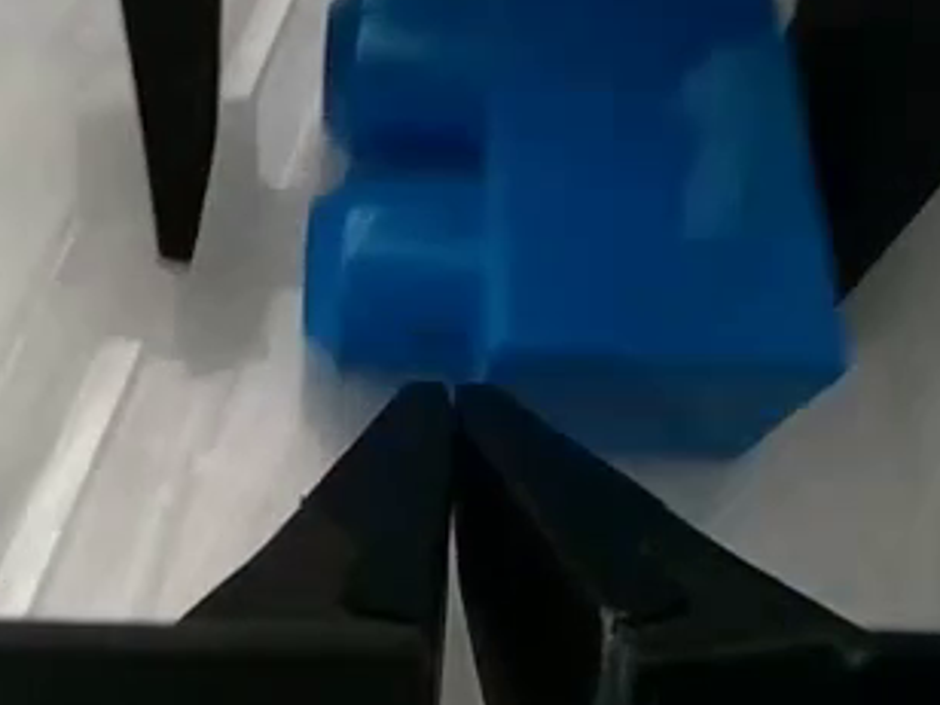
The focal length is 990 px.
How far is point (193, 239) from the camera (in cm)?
13.6
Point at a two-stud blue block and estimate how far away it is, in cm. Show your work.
Position in the image: (569, 245)
Edge pixels: (348, 171), (815, 200)
Size in pixels = √((815 − 348)² + (200 − 171)²) = 468 px
Real size ≈ 5.4 cm
Depth = focal length × real size / size in pixels = 990 × 5.4 / 468 = 11.4 cm
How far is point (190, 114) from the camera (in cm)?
12.1
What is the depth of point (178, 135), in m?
0.124
